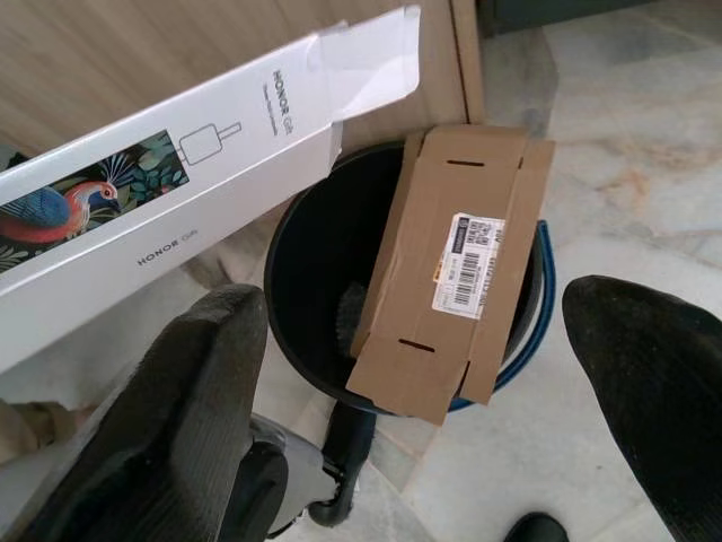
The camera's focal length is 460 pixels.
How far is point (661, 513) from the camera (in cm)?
7.1
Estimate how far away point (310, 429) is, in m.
0.71
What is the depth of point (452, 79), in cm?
44.5
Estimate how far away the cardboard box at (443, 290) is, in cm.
41.8
